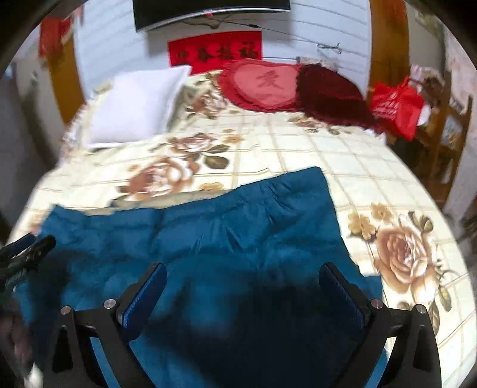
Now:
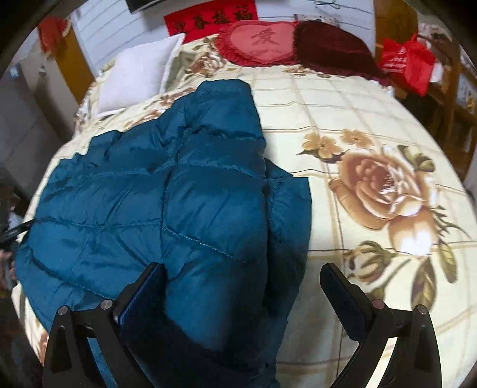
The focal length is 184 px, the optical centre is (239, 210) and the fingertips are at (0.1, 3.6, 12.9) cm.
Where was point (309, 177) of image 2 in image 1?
[363, 261]
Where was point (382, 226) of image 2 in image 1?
[407, 289]
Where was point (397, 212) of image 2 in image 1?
[414, 275]
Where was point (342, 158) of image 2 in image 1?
[377, 237]
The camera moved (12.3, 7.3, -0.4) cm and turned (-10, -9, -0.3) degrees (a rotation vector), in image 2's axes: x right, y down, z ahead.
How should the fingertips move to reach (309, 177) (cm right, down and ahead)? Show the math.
Match in image 1: (363, 261)
Lens distortion: too large to triangulate
Depth ≈ 19.5 cm
Right of the camera ≈ 8.0 cm
Down from the camera ≈ -3.8 cm
From the fingertips = (right, down, depth) - fingertips = (8.0, -3.8, 19.5) - (0.1, 3.6, 12.9) = (7.9, -7.4, 6.6) cm
If I closed now, would that point be between the fingertips? no
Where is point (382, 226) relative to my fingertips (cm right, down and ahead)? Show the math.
Match in image 1: (407, 289)
Lens distortion: too large to triangulate
Depth ≈ 13.9 cm
Right of the camera ≈ 13.8 cm
Down from the camera ≈ 1.6 cm
From the fingertips = (right, down, depth) - fingertips = (13.8, 1.6, 13.9) - (0.1, 3.6, 12.9) = (13.7, -2.0, 1.0) cm
If I closed now, would that point be between the fingertips? no
